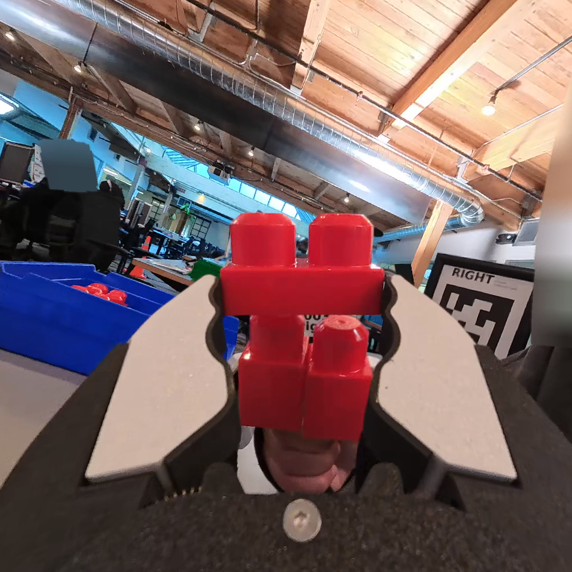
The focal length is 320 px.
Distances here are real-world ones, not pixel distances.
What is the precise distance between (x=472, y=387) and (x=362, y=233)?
2.67 inches

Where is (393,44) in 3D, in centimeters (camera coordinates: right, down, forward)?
(107.5, -235.0, 315.6)

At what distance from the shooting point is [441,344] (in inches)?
3.37

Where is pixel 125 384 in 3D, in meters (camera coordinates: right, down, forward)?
(-0.038, 0.024, 0.079)

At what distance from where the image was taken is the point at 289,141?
14.027 feet

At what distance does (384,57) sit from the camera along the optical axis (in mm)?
3354

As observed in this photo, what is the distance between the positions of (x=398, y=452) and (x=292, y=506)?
28 millimetres

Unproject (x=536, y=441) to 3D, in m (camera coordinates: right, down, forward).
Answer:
(0.051, 0.032, 0.059)

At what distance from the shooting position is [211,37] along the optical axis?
156.59 inches

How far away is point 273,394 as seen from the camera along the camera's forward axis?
0.490 ft

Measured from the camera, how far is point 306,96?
423.8 centimetres

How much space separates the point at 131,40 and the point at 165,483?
474.9 cm

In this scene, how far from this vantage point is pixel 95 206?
7.137 ft

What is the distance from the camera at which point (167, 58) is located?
12.044ft

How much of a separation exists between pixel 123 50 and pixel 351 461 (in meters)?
5.10

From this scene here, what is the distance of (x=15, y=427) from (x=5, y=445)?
2.5cm

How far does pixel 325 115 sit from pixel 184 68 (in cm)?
181.1

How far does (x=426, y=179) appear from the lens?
3905 mm
